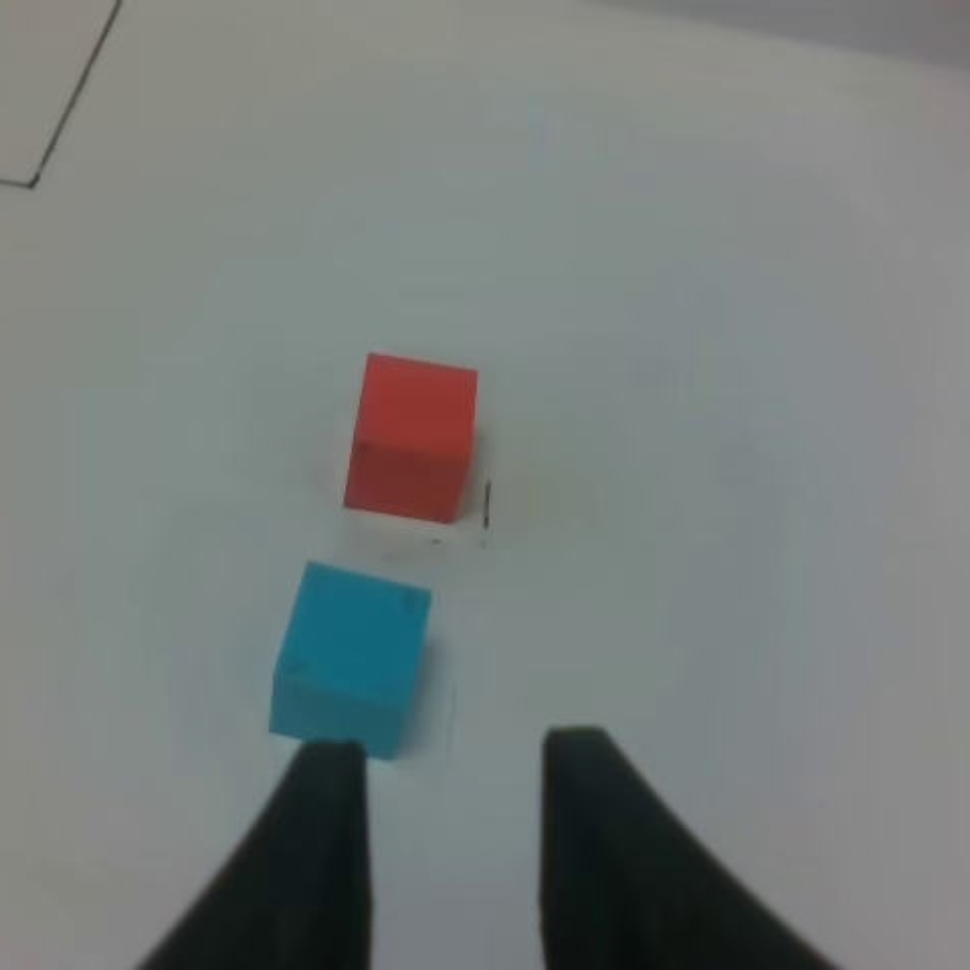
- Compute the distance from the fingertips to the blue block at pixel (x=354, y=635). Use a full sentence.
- The distance separating the blue block at pixel (x=354, y=635) from the fingertips is 9.6 inches.
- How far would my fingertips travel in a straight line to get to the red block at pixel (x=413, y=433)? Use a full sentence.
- The separation between the fingertips and the red block at pixel (x=413, y=433) measures 11.5 inches.
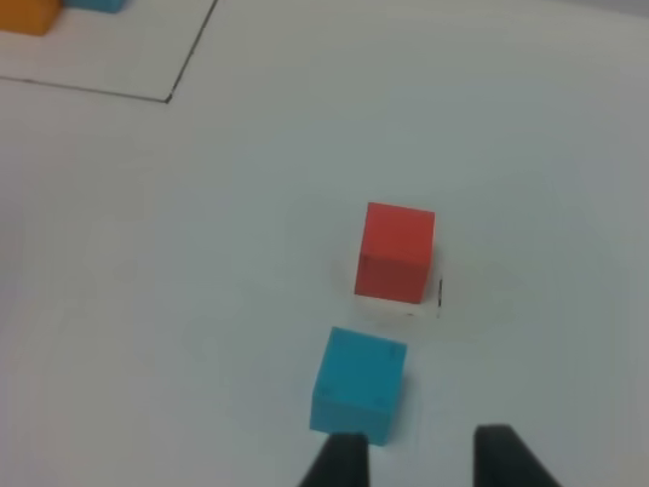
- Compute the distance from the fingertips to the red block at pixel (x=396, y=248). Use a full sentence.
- The distance separating the red block at pixel (x=396, y=248) from the fingertips is 11.5 inches.
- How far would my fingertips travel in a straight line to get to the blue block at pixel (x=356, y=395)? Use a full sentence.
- The separation between the fingertips and the blue block at pixel (x=356, y=395) measures 9.3 inches.
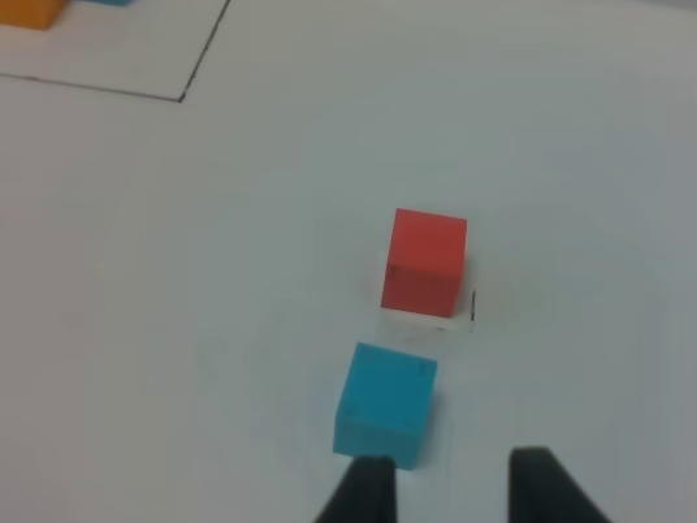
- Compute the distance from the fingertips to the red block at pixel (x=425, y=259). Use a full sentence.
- The distance separating the red block at pixel (x=425, y=259) from the fingertips is 11.5 inches.
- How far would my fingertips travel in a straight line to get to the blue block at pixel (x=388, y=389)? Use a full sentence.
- The separation between the fingertips and the blue block at pixel (x=388, y=389) measures 9.6 inches.
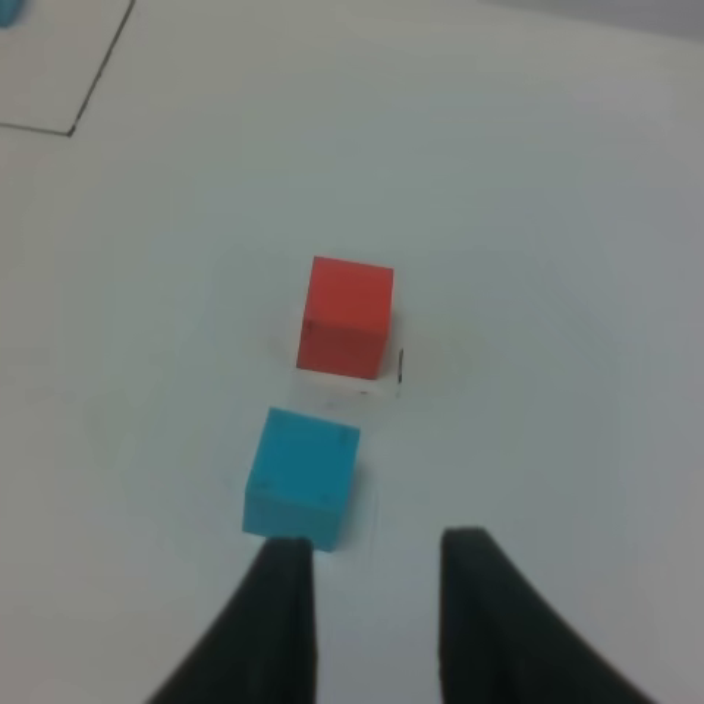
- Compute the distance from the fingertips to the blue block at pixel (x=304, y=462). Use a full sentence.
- The distance separating the blue block at pixel (x=304, y=462) from the fingertips is 9.6 inches.
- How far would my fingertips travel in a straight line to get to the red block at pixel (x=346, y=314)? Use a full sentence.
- The separation between the fingertips and the red block at pixel (x=346, y=314) measures 11.4 inches.
